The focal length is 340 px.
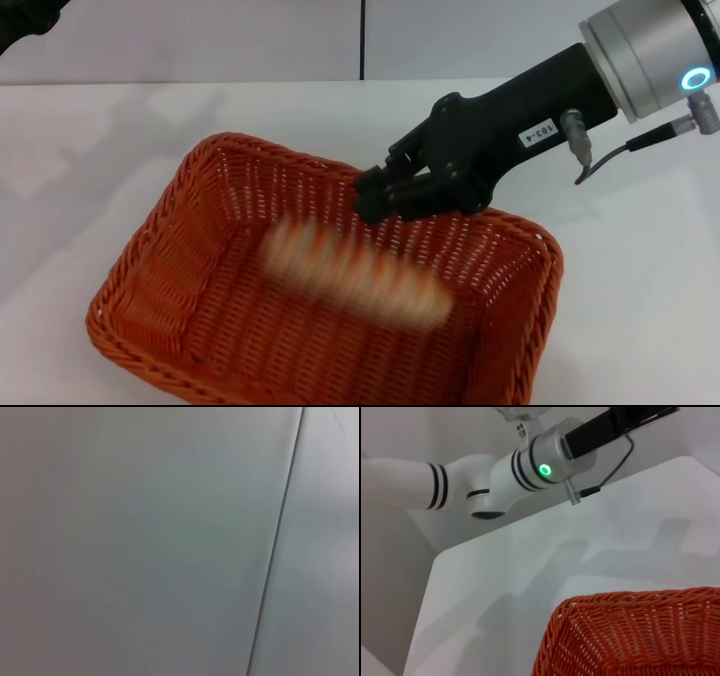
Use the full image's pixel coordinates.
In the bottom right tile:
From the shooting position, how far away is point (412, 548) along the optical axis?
2.734ft

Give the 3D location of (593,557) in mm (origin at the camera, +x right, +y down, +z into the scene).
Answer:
(81, 25, 561)

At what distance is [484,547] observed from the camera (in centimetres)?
72.0

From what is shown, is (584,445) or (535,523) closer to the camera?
(584,445)

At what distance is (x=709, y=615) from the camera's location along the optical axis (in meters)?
0.322

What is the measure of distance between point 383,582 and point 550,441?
57.9cm

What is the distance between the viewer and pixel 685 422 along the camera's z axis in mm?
655

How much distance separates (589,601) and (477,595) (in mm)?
292

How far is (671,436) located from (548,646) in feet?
1.755

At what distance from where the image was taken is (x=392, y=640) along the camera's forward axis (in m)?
0.781

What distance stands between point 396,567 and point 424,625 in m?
0.260

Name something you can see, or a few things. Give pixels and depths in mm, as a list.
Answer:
- basket [630, 637]: 365 mm

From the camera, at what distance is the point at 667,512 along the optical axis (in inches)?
22.81

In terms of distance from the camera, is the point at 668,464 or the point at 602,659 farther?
the point at 668,464

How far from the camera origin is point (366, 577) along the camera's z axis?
727mm

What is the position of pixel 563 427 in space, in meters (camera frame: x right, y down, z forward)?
(0.020, -0.121, 0.358)

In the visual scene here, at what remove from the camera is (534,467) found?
14.93 inches

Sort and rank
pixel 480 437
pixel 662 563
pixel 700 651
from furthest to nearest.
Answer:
pixel 480 437
pixel 662 563
pixel 700 651
